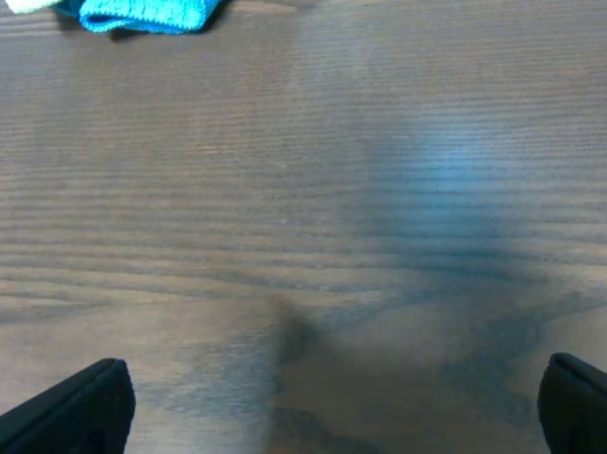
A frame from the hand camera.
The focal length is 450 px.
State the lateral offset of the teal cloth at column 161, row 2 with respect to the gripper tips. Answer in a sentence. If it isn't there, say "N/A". To be in line with the teal cloth at column 161, row 2, the fingertips should slide 10cm left.
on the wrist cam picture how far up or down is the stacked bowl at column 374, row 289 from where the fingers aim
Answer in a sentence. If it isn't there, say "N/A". N/A
